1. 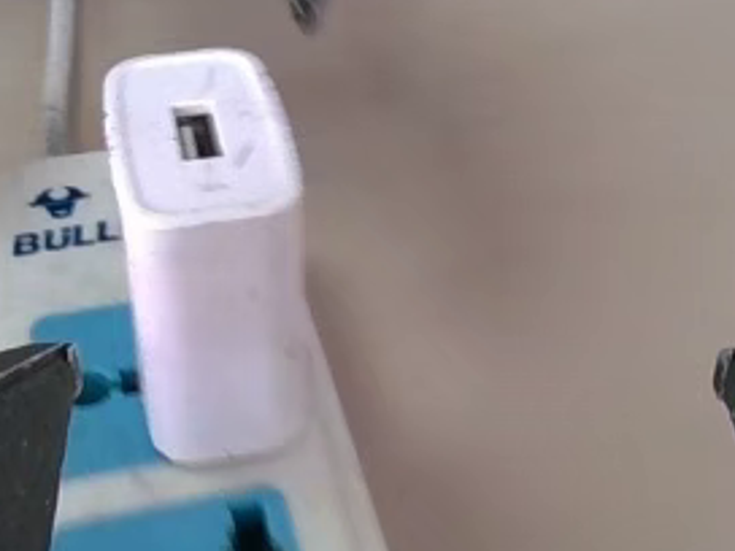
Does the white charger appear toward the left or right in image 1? Left
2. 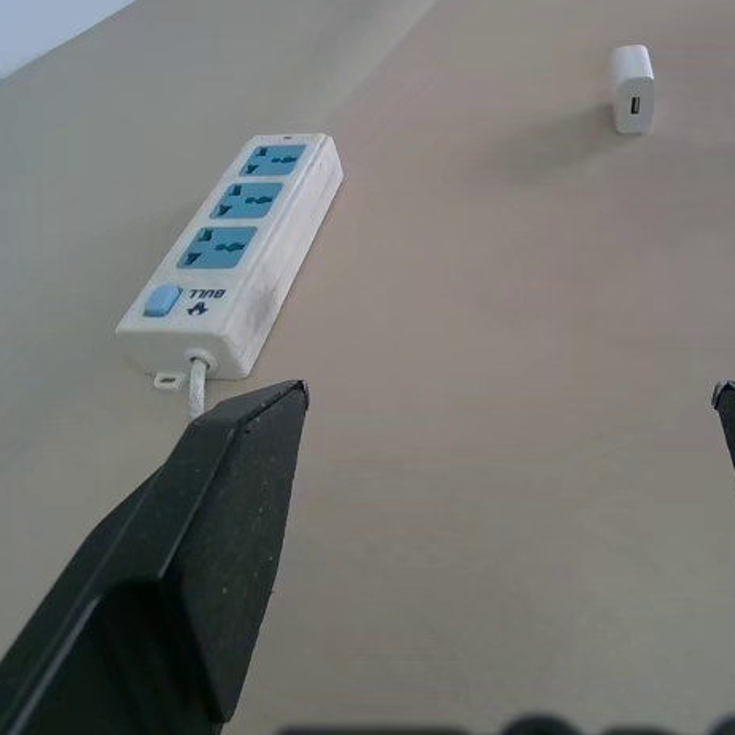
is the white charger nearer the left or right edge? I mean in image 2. Right
